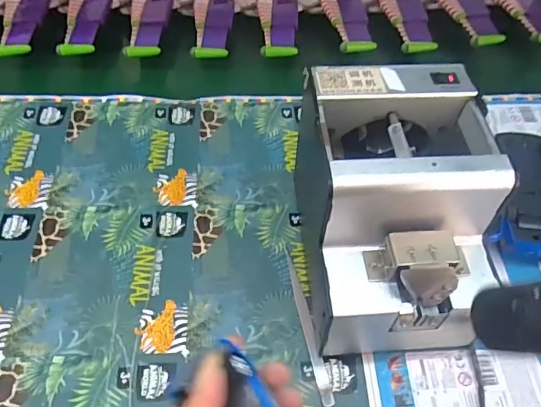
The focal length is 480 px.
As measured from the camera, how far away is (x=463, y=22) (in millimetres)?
636

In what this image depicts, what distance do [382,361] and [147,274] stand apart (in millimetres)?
209

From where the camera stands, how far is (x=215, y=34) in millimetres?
595

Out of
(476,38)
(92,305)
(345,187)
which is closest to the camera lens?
(345,187)

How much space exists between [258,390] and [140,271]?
177mm

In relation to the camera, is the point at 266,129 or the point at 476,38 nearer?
the point at 266,129

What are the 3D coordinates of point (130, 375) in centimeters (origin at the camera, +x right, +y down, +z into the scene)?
(-10.7, 13.1, 36.4)

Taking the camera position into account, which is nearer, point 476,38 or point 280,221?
point 280,221

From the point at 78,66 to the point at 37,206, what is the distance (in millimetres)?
259

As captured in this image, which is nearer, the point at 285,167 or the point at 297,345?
the point at 297,345

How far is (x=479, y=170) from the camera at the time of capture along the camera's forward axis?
1.020 ft

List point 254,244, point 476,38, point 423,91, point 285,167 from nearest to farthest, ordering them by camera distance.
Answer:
point 423,91, point 254,244, point 285,167, point 476,38

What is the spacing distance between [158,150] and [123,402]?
0.830 ft

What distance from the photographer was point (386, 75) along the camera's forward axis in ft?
1.18

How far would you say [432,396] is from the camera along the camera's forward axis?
0.36 meters

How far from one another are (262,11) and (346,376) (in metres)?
0.47

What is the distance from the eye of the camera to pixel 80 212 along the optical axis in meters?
0.46

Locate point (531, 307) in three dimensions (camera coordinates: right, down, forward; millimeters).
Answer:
(109, 43, 196)

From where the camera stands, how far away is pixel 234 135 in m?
0.52

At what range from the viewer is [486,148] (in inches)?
13.12

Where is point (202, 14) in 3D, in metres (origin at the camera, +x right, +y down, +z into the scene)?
(-0.086, -0.239, 0.618)

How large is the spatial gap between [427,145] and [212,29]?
33.2 centimetres

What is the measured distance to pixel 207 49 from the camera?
22.69 inches
